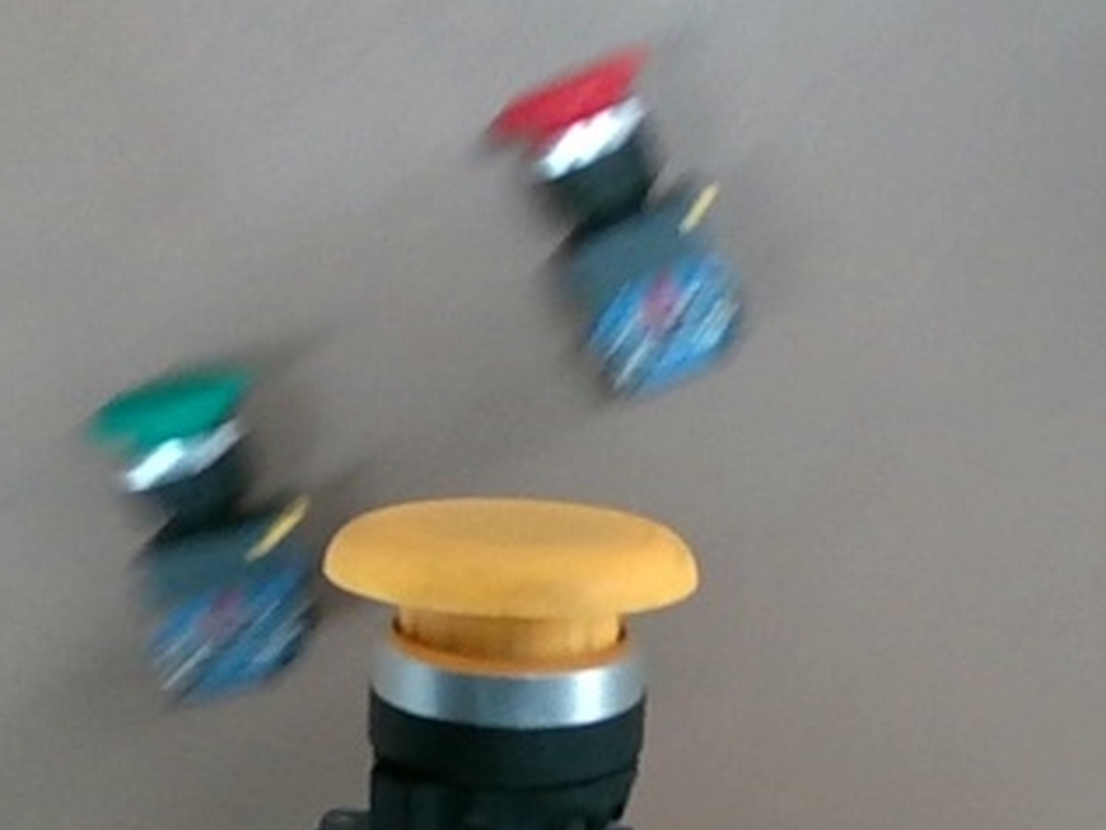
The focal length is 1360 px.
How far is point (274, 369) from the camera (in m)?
0.363
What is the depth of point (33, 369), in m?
0.360
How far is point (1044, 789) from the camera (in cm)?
40.3
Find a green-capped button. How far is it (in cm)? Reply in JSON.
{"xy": [173, 411], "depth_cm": 33.9}
